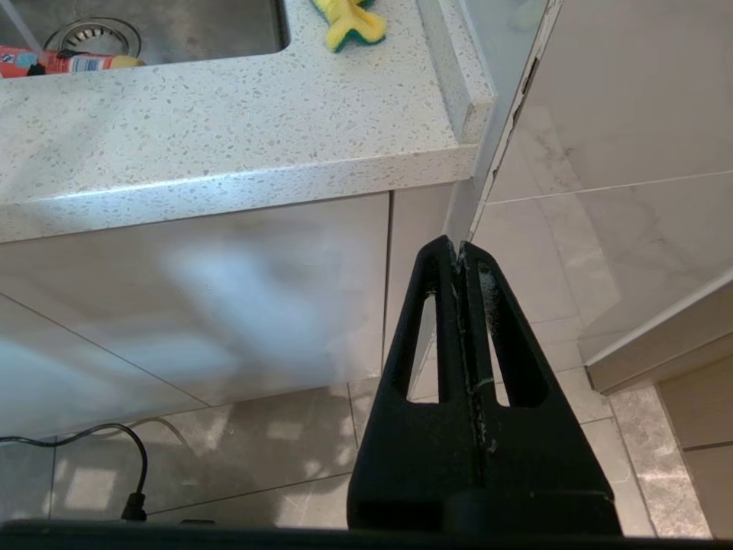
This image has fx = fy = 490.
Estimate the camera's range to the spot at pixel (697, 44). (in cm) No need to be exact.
25 cm.
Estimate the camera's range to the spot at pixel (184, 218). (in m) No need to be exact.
0.35 m.
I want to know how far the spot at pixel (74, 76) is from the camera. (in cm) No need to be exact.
35 cm.
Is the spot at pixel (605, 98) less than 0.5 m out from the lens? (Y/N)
Y.
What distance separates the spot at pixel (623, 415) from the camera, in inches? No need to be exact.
42 in.
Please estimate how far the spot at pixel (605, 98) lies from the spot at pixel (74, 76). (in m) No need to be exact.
0.35 m.
